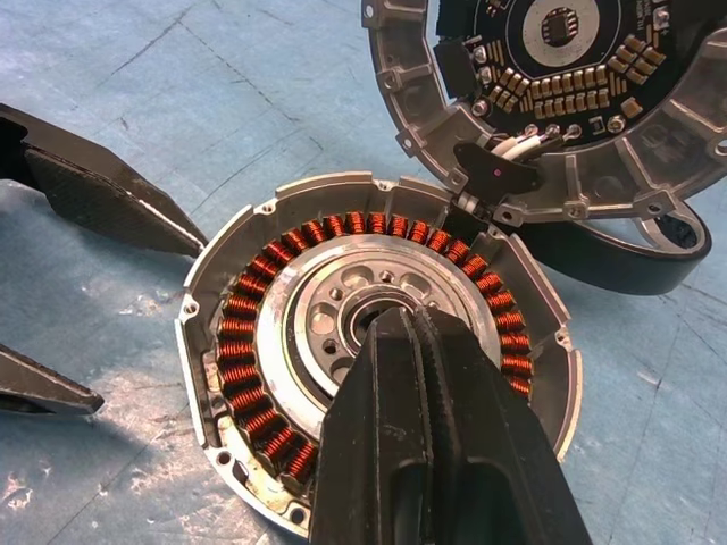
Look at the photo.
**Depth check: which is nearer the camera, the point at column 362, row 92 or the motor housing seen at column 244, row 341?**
That's the motor housing seen at column 244, row 341.

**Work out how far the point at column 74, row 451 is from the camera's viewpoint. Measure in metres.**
It's 0.113 metres away.

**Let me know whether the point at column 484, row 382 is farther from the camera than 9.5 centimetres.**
No

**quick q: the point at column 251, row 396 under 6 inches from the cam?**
Yes

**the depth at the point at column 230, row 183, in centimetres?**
That's 16.7 centimetres.

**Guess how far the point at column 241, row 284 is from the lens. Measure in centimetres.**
Roughly 11.4 centimetres.

